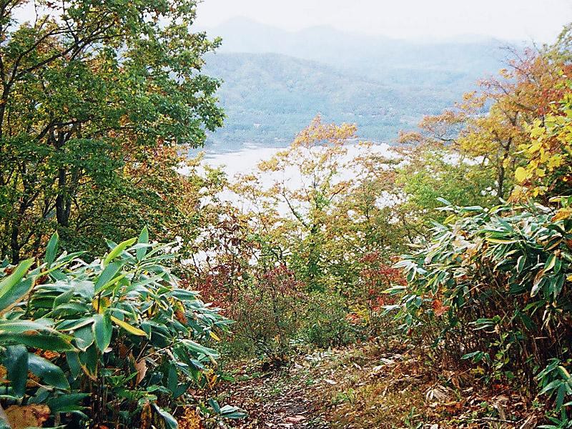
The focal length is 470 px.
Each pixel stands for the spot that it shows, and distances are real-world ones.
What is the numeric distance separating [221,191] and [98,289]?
36.3 ft

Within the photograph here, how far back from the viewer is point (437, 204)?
404 inches

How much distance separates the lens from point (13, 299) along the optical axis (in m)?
0.98

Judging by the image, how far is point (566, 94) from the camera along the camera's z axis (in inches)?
113

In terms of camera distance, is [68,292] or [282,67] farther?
[282,67]

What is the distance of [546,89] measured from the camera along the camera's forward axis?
959 centimetres

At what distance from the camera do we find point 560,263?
7.85 ft

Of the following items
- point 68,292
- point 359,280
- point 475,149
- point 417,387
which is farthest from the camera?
point 475,149

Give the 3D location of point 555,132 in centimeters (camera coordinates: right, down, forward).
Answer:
(162, -49, 282)

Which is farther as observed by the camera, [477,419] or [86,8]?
[86,8]

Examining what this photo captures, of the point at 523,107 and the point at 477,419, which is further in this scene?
the point at 523,107

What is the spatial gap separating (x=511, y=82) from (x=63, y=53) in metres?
9.45

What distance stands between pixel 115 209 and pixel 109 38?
9.90 ft

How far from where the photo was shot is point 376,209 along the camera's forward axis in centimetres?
1084

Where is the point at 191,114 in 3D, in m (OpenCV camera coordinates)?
(-1.78, -1.91, 8.90)

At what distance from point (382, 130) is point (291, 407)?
2318 centimetres

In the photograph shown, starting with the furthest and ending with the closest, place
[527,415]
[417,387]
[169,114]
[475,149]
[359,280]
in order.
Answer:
1. [475,149]
2. [169,114]
3. [359,280]
4. [417,387]
5. [527,415]

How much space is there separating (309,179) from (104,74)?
8.30 metres

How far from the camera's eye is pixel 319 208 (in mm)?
14297

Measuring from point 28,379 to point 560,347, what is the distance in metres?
2.66

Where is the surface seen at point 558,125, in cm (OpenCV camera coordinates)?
(166, -54, 286)

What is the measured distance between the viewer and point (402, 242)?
9.71m

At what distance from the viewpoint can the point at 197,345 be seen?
1.55 meters
